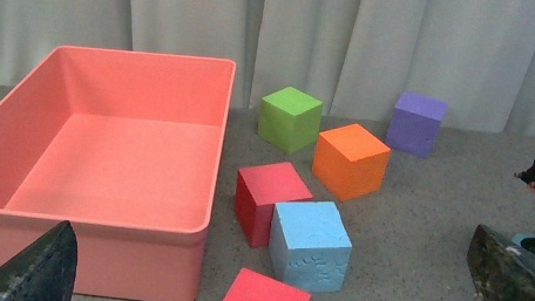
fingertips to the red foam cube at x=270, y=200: 35.1 cm
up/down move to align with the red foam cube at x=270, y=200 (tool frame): down: 19.7 cm
